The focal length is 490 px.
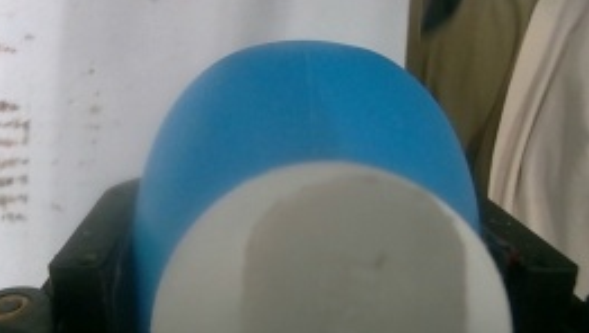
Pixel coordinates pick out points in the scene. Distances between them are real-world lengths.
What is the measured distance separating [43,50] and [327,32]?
0.17 m

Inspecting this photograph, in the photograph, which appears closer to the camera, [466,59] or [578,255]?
[578,255]

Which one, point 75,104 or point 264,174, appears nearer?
point 264,174

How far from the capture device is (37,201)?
278mm

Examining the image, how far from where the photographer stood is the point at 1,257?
0.904 ft

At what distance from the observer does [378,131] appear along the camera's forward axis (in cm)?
7.4

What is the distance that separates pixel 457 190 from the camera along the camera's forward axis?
78mm

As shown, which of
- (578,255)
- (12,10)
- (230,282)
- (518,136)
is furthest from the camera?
(518,136)

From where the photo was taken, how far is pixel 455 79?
1.438 feet

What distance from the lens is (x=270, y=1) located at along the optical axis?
295 millimetres

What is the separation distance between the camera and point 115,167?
11.16 inches

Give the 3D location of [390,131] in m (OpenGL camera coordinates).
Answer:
(0.014, 0.005, -0.075)

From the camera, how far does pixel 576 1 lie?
423 mm

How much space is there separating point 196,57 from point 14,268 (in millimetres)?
169

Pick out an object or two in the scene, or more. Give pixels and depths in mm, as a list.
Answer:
- bottle (304, 248): 58 mm

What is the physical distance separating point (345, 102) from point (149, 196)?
1.39 inches

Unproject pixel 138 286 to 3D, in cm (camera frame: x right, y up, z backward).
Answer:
(-2.6, -2.0, -7.8)
